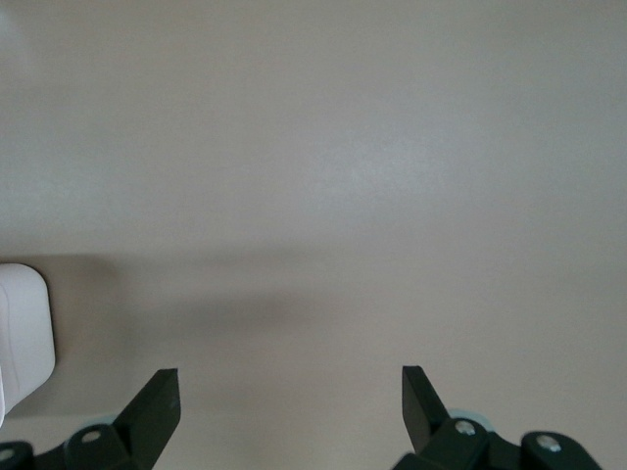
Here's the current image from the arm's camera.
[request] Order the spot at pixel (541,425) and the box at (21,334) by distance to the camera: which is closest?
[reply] box at (21,334)
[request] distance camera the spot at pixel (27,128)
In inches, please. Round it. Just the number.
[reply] 22
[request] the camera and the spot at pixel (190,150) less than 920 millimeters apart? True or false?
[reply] True
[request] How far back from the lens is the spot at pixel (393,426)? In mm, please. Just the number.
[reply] 600
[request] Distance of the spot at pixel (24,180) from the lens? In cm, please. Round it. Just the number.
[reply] 57
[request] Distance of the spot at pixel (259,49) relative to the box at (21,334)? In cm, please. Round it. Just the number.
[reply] 51
